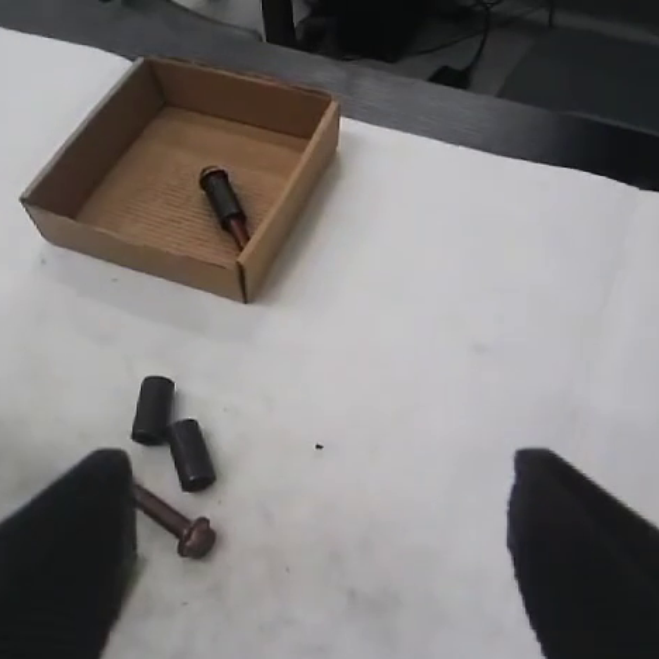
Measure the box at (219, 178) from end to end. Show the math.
True size ≈ 16.1 cm
Edge pixels: (74, 133), (305, 205)
Size in pixels = √((305 − 74)² + (205 − 133)²) = 242 px
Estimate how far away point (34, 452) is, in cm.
37.3
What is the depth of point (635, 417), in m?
0.37
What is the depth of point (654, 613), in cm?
7.4
